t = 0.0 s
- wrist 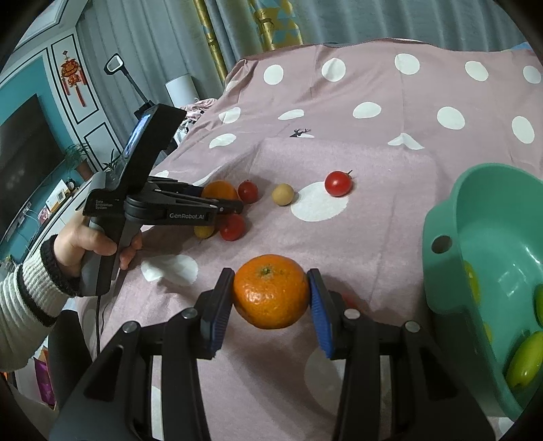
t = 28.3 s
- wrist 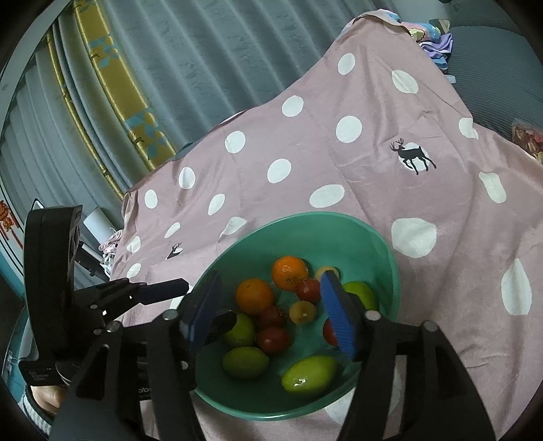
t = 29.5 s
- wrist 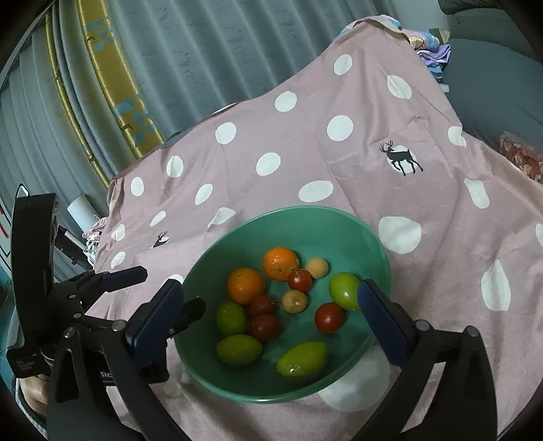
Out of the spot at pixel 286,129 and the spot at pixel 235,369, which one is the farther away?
the spot at pixel 286,129
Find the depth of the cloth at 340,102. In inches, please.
17.2 inches
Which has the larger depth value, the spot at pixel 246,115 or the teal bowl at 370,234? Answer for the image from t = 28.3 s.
the spot at pixel 246,115
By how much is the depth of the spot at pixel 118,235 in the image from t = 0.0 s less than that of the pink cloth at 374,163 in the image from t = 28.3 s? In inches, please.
8.2 inches
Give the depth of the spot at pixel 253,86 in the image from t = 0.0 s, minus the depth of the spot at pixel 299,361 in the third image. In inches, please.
16.5 inches
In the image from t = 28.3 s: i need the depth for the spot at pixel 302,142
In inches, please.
19.6 inches
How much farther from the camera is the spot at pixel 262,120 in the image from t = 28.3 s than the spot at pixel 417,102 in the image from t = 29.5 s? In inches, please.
9.1 inches
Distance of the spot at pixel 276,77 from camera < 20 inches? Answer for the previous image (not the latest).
nope
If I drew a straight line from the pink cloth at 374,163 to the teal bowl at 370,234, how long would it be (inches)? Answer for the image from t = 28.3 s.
10.7 inches
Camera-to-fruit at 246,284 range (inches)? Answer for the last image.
9.2 inches
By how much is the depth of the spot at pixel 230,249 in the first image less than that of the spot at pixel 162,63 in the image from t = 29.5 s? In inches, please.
19.0 inches
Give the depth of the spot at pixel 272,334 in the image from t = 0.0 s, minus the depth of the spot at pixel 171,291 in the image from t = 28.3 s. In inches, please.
-1.6 inches
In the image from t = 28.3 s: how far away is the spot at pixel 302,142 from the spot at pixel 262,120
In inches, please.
6.2 inches
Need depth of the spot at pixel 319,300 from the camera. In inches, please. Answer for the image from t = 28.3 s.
8.4 inches
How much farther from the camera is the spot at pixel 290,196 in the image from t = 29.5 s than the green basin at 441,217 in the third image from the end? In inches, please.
12.5 inches
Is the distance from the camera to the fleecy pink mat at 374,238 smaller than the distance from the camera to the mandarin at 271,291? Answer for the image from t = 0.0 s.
nope
